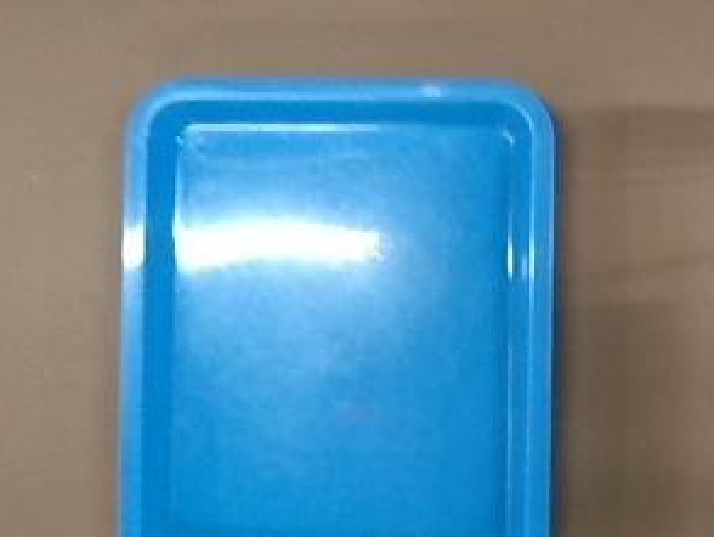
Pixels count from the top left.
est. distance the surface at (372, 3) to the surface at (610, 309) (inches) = 9.8
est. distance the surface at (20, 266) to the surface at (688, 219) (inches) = 17.0
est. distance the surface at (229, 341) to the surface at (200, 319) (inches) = 0.9
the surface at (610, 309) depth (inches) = 22.9
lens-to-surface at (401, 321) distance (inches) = 23.6
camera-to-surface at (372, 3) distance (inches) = 24.0
